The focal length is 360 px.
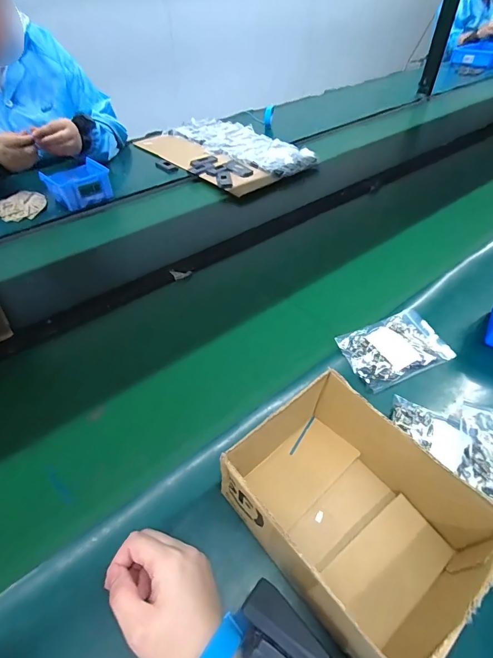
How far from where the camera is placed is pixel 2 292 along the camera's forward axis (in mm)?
644

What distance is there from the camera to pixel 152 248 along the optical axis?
0.859 m

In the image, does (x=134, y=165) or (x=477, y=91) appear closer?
(x=134, y=165)

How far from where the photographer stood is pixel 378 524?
0.354 metres

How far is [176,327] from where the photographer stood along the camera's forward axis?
612mm

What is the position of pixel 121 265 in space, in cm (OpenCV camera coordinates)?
(-29.2, -14.8, 82.8)

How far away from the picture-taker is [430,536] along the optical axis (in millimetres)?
352

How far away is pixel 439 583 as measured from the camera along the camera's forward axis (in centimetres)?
32.5

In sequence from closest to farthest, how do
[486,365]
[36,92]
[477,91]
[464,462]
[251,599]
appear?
[251,599], [464,462], [486,365], [36,92], [477,91]

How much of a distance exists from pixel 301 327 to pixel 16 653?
0.463 m

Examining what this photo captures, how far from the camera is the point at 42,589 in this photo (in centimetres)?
31.1

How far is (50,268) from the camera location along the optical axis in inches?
27.53

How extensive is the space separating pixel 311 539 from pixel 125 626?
0.587 feet

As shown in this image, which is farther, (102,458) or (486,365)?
(486,365)

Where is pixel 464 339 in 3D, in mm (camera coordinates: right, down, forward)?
(340, 16, 556)

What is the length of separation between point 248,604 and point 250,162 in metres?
0.965

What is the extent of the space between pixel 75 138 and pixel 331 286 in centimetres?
74.6

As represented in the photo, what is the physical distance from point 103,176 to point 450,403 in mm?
841

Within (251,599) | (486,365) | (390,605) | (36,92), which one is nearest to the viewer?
(251,599)

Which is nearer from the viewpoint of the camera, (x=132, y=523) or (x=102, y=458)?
(x=132, y=523)

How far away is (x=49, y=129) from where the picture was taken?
815mm

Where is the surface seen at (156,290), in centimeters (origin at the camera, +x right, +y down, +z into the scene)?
(-16.0, -6.7, 62.9)

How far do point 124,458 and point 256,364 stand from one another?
209 mm
